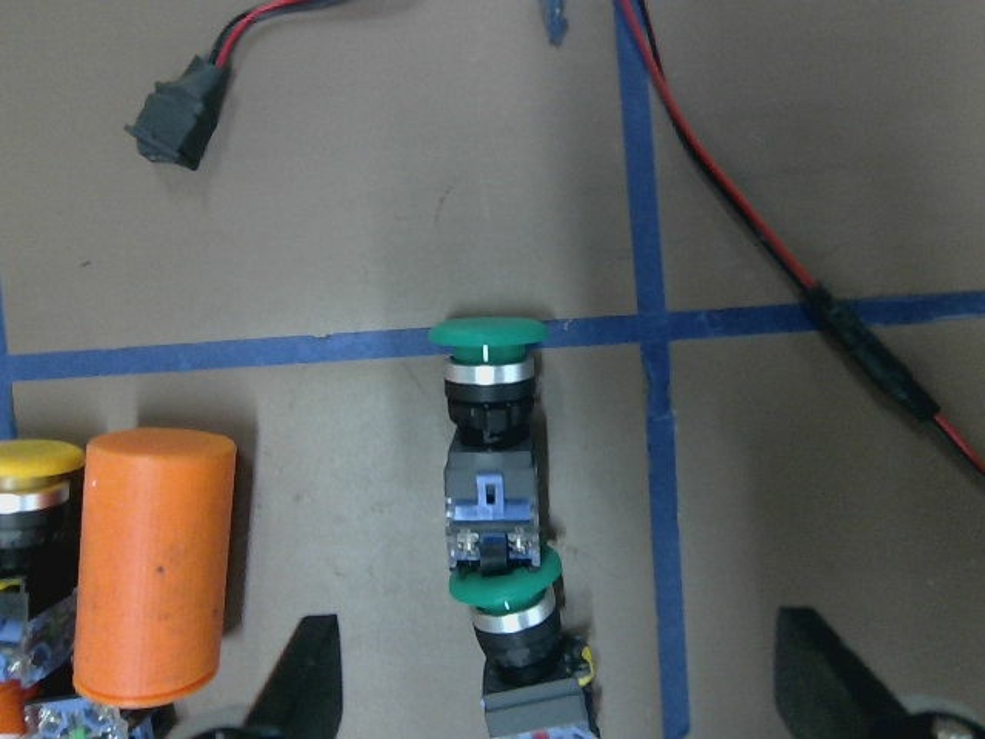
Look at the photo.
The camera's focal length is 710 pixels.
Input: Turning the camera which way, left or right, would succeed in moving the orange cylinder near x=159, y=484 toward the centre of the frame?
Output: left
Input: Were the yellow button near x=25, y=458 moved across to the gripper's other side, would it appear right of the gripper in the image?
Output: yes
